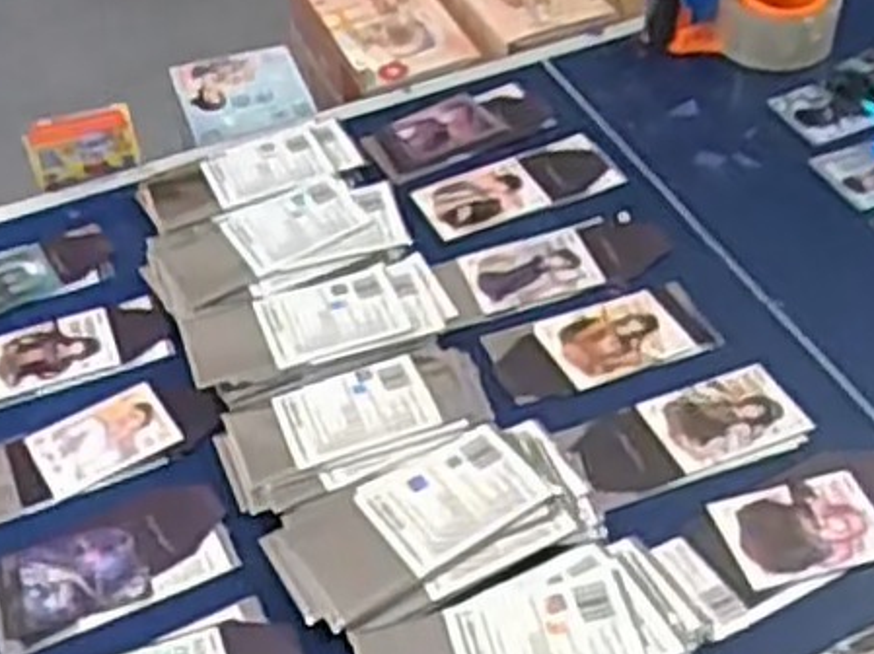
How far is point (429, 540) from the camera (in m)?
0.79
